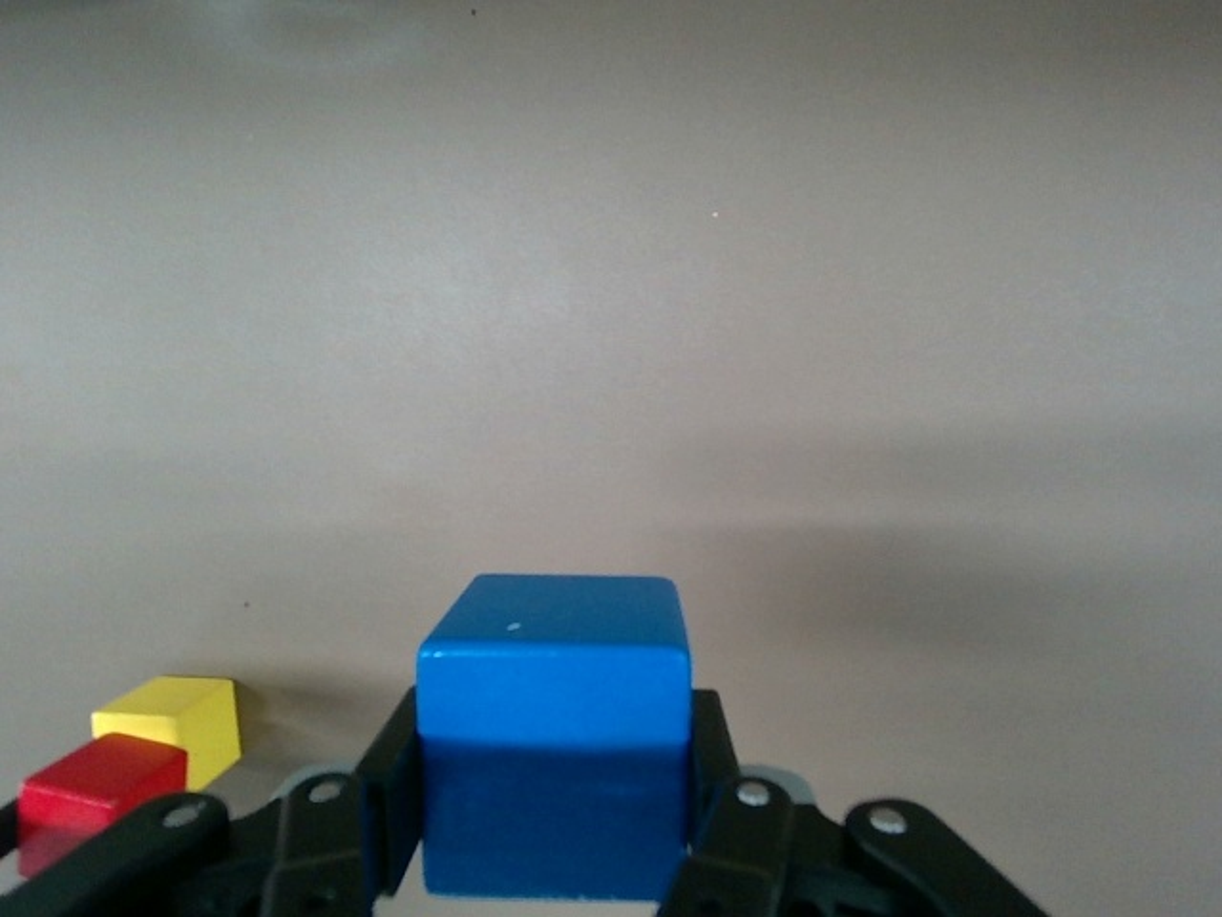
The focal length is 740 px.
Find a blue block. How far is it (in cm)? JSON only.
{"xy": [556, 753], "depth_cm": 13.1}
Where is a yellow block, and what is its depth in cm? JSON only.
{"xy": [170, 723], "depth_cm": 38.1}
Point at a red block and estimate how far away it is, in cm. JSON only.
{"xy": [100, 789], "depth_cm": 33.8}
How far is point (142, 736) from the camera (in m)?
0.38
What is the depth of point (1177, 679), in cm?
35.2
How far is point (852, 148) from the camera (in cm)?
34.1
